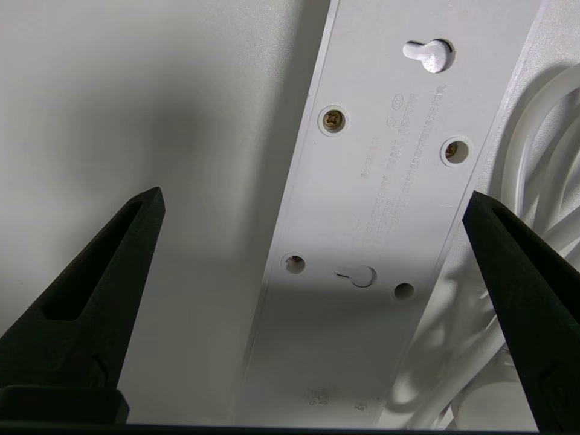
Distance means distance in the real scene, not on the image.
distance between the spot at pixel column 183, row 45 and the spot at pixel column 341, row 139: 7.7 cm
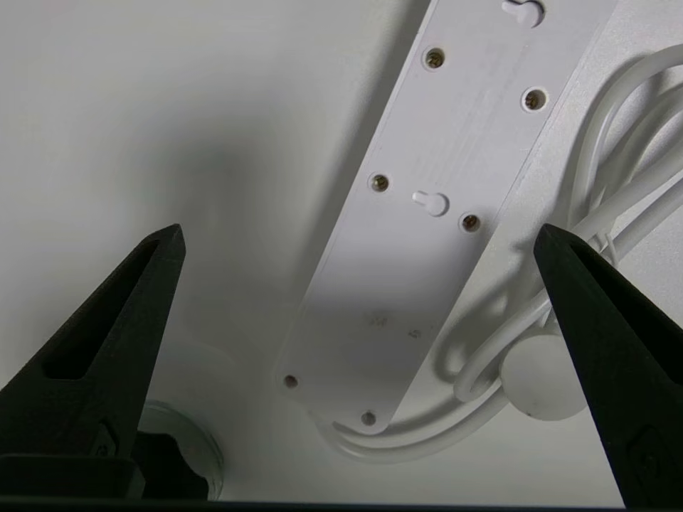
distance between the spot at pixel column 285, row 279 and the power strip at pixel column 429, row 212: 8.0 cm
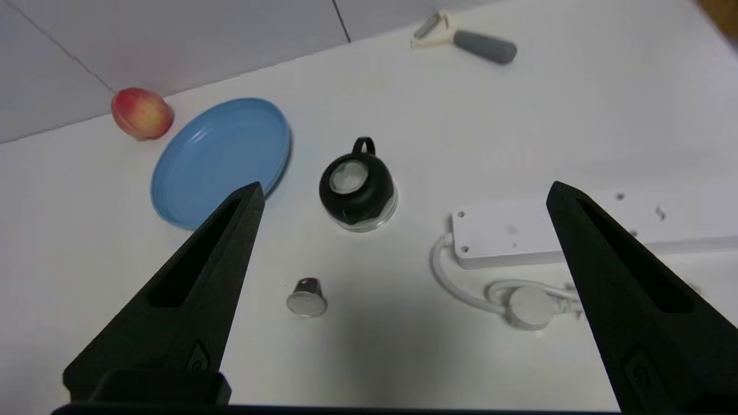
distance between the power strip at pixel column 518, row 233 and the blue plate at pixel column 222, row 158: 39.1 cm
